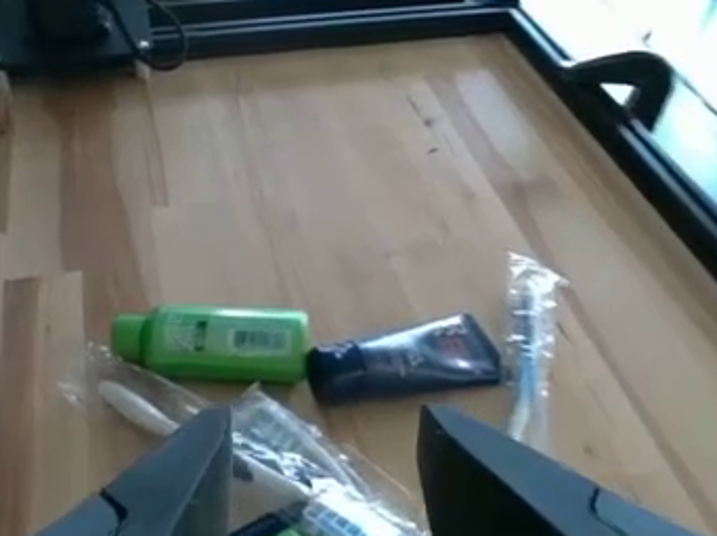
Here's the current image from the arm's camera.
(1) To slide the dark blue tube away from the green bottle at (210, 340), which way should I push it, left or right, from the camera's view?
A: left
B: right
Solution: B
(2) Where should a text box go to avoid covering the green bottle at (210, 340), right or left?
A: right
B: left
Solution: A
